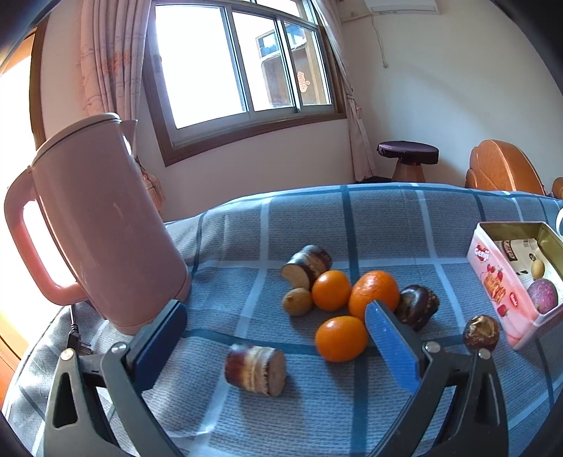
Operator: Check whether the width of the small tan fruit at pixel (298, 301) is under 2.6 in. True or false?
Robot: True.
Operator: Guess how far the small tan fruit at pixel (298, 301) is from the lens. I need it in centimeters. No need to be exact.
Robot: 18
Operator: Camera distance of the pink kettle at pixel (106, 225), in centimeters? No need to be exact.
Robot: 16
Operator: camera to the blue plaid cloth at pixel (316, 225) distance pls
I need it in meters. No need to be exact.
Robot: 0.26
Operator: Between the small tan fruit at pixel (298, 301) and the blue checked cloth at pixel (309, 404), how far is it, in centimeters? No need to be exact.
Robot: 9
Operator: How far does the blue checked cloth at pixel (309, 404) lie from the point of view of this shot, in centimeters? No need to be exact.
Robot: 12
